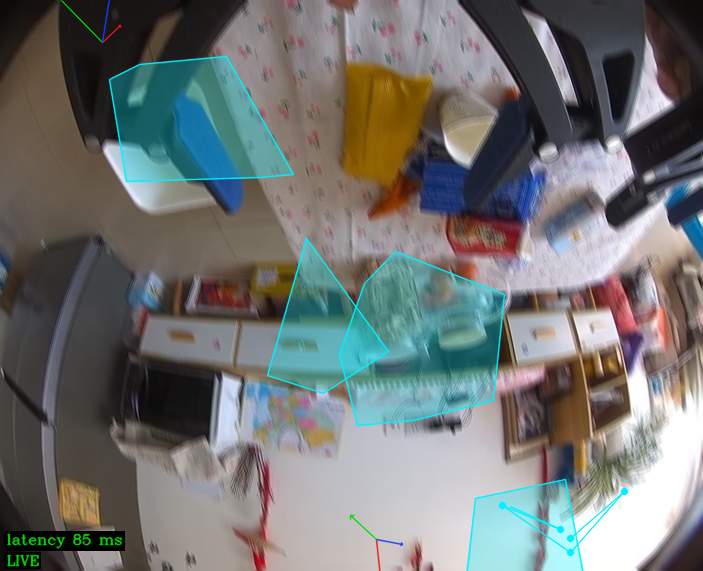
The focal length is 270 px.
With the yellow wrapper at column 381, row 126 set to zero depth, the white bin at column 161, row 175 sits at 18.5 centimeters.
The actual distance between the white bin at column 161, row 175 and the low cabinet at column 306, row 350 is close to 70.3 centimeters.
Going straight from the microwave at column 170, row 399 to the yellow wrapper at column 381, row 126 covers 102.3 centimeters.
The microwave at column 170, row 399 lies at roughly 75.0 centimeters from the camera.
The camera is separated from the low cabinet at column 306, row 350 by 90.5 centimeters.
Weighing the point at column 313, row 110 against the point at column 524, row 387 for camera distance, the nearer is the point at column 313, row 110.
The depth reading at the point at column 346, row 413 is 105.1 centimeters.
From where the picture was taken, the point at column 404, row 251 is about 42.4 centimeters away.
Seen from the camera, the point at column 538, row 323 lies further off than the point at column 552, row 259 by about 51.6 centimeters.
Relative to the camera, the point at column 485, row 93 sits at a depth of 19.4 centimeters.
